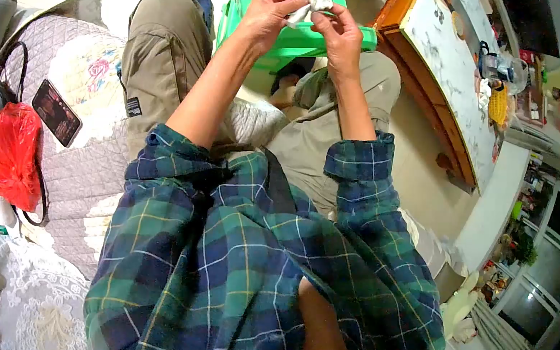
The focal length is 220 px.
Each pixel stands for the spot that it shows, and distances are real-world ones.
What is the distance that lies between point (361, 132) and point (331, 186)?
0.13m

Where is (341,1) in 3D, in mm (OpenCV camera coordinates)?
(123, -324, 313)

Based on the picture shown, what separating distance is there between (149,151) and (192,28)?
192 millimetres

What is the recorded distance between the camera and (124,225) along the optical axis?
0.18 metres

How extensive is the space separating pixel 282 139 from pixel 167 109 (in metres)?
0.25

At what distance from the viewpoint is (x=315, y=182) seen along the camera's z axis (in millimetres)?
420

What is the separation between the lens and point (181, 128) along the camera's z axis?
0.25 metres

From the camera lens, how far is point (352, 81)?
295 millimetres

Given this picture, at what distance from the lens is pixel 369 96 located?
35.8 cm

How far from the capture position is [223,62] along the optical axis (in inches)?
9.72

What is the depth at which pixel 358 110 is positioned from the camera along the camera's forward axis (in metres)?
0.32

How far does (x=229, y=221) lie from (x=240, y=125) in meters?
0.28

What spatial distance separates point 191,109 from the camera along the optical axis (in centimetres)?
24.8

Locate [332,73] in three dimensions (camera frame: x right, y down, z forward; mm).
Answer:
(84, -156, 313)

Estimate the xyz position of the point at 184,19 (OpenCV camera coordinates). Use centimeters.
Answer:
(-13.1, -21.9, 23.6)

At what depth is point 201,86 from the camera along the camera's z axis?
24.8 centimetres

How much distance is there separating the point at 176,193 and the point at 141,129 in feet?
0.47
